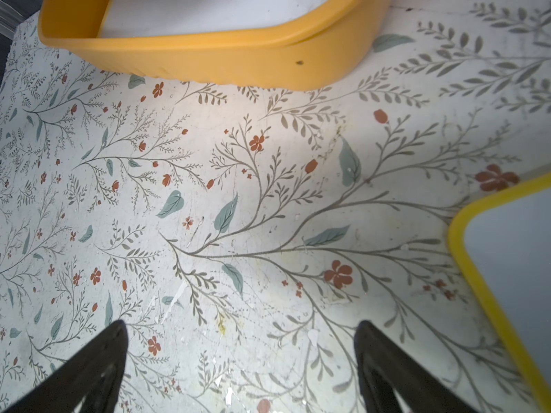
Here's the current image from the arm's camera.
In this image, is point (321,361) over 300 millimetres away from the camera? No.
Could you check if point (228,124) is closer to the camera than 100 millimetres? No.
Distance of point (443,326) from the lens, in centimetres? Approx. 13.2 centimetres.
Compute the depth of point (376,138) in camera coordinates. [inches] Approx. 6.2 inches.
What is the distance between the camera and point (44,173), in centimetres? Approx. 29.3 centimetres.
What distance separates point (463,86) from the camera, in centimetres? Approx. 14.7 centimetres.
